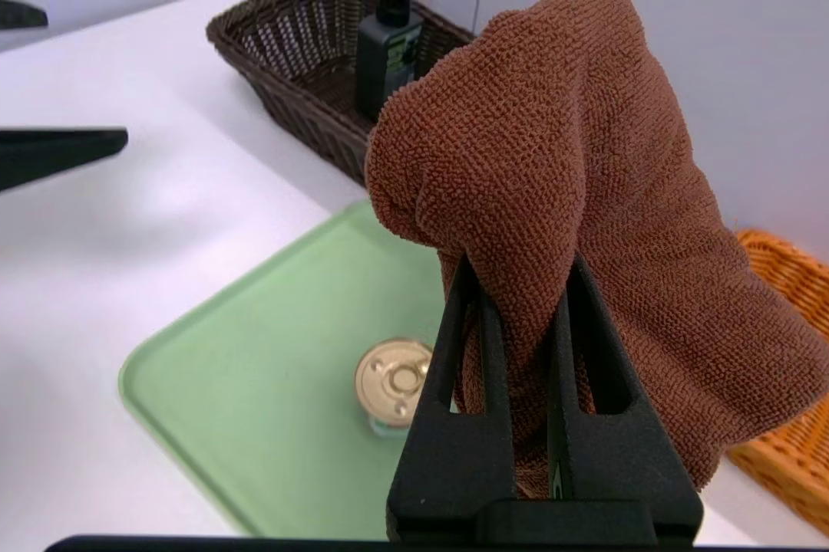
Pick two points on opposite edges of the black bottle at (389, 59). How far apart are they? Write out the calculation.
Real span ≈ 5.9 cm
Endpoints: (356, 56), (415, 62)
Span in the image = √((415 − 356)² + (62 − 56)²) = 59 px
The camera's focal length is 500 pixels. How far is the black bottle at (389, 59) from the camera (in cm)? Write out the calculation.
Distance from the camera = focal length × real span / span in the image = 500 × 5.9 / 59 = 50.0 cm
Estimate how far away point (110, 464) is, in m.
0.325
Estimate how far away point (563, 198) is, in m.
0.096
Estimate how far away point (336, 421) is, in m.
0.363
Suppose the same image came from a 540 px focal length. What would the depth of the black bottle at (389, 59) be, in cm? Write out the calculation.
Distance from the camera = focal length × real span / span in the image = 540 × 5.9 / 59 = 54.0 cm
